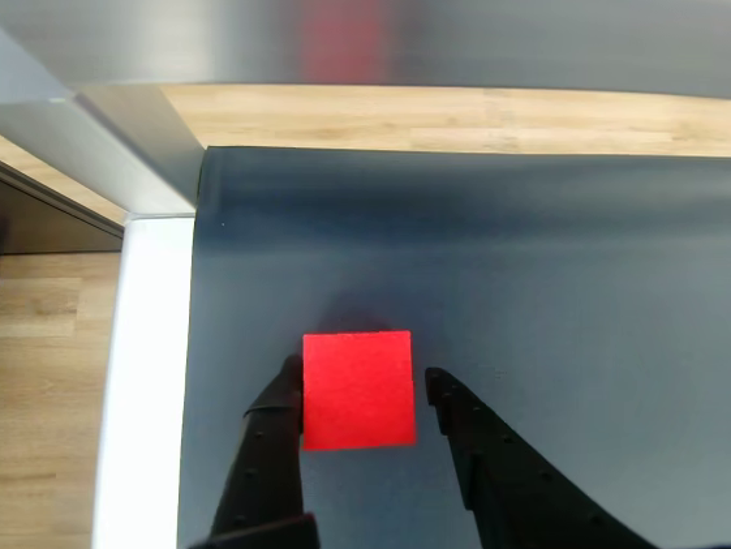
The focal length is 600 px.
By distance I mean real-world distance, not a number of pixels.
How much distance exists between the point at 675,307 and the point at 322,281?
5.62 inches

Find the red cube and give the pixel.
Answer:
(358, 389)

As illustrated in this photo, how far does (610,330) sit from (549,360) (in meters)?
0.028

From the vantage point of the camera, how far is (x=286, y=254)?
0.221 metres

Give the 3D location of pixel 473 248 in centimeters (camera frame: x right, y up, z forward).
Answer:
(4.1, 1.0, 22.3)

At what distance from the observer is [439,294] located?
0.717ft

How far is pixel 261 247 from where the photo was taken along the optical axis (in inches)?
8.73

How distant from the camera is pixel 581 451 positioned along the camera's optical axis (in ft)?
0.660

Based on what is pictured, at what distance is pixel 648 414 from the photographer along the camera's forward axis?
20.4 cm

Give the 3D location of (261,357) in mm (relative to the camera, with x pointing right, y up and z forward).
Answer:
(-38, -30, 211)

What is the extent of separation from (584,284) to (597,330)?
0.73 inches

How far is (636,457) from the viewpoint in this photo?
7.84 inches

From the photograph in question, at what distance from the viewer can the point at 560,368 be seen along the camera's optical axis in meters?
0.210

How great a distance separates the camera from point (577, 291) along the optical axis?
0.717 feet

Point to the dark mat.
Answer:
[589, 303]

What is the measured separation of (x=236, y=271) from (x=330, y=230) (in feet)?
0.127
